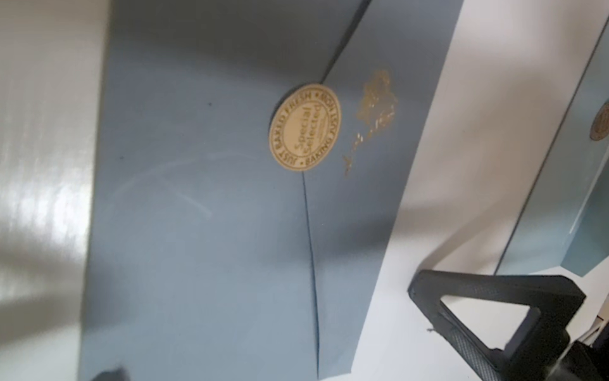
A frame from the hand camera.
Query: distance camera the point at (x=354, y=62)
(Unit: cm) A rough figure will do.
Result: About 13 cm.
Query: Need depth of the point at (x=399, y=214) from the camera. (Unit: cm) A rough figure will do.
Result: About 18 cm.
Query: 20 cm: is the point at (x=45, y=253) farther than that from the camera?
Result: No.
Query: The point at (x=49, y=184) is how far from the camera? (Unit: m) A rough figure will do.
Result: About 0.10 m.
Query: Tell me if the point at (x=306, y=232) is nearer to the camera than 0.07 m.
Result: No.
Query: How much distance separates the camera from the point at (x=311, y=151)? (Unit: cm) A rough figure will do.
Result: About 14 cm.
